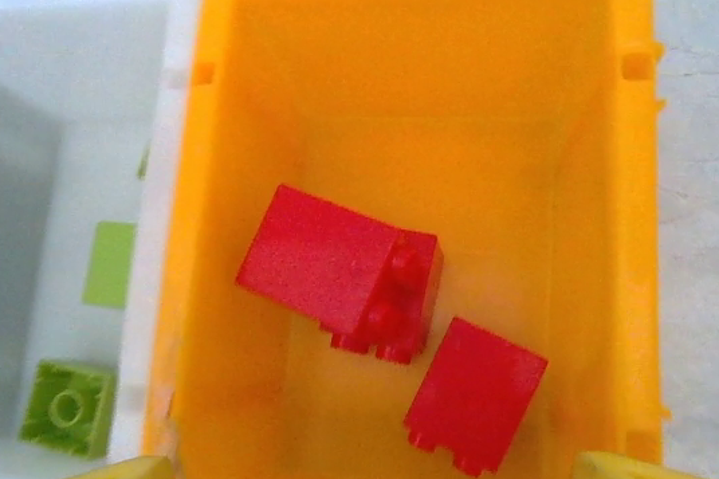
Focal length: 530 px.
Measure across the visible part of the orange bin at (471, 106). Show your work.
Physical span ~ 12.0 cm
Edge pixels: (165, 280), (656, 280)
Apparent span = 656 - 165 = 491 px
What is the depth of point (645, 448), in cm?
11.4
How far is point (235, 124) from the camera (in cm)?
15.4
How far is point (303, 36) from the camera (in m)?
0.161
